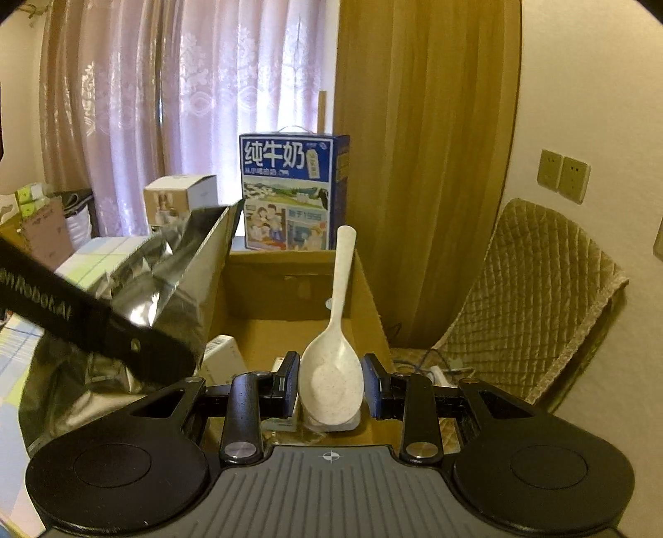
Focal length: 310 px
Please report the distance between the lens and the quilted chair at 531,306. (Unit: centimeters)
Looks like 58.6 cm.
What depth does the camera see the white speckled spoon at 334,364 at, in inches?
I'd estimate 5.8 in.
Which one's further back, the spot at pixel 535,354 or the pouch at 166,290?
The spot at pixel 535,354, it's more distant.
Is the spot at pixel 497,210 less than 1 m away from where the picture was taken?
Yes
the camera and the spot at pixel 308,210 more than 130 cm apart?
No
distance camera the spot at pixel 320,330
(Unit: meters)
0.506 m from the camera.
